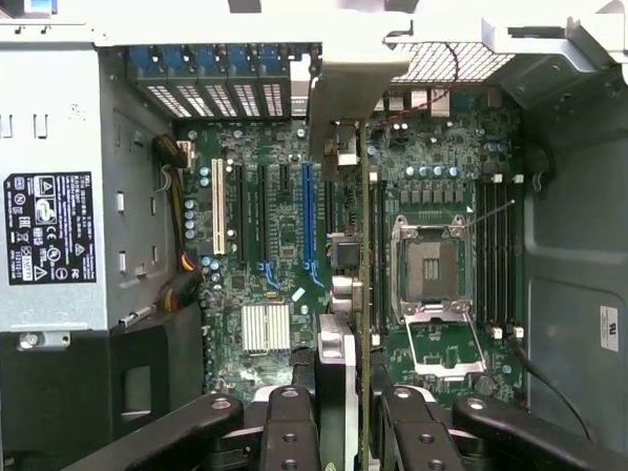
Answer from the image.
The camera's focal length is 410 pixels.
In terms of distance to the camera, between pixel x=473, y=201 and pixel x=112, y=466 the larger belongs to pixel x=473, y=201.
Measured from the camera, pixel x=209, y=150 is 0.382 metres away.
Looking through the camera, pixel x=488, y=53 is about 0.290 metres away.
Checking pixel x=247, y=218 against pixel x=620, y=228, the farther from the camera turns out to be pixel x=247, y=218.
